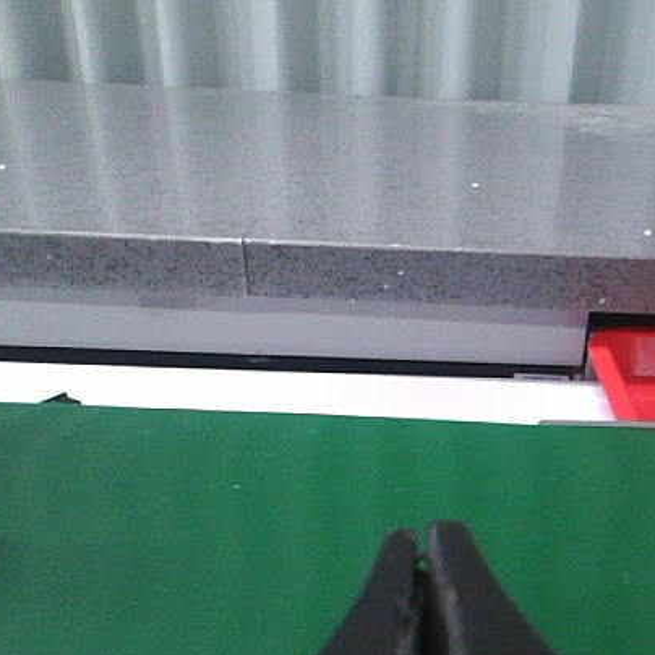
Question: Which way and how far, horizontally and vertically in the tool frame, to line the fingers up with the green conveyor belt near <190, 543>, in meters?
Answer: The in-plane displacement from the gripper axis to the green conveyor belt near <190, 543> amounts to 0.085 meters to the left and 0.086 meters down.

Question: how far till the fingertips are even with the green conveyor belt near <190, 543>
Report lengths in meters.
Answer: I'd say 0.146 meters.

